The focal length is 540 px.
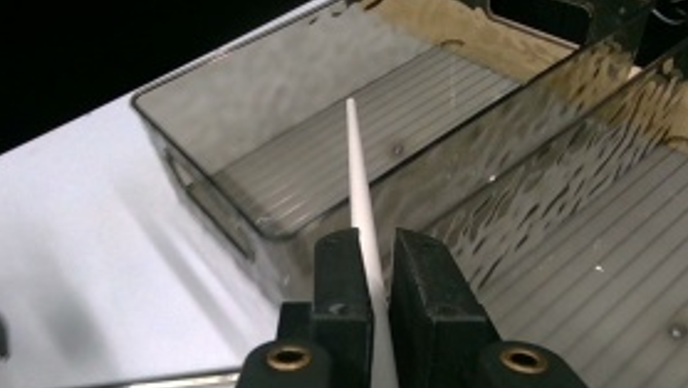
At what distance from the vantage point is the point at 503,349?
0.234 feet

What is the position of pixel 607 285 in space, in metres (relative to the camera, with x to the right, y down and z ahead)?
(0.128, 0.045, 0.264)

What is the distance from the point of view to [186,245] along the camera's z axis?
31.8 cm

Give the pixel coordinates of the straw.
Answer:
[367,258]

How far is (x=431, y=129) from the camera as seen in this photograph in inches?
14.38

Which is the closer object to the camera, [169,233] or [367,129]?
[169,233]

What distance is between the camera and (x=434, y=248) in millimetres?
95

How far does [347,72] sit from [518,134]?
154mm

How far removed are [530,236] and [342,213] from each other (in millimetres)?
111

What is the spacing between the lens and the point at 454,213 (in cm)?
21.2

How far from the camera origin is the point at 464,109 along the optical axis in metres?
0.377

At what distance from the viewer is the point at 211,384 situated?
0.249 meters

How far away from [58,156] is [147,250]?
5.55 inches

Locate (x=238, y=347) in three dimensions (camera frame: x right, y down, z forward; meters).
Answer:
(-0.053, 0.077, 0.263)

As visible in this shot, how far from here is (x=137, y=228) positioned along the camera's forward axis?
334 mm

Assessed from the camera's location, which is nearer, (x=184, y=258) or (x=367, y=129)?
(x=184, y=258)

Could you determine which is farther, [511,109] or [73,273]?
[73,273]

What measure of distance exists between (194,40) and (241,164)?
1.306 feet
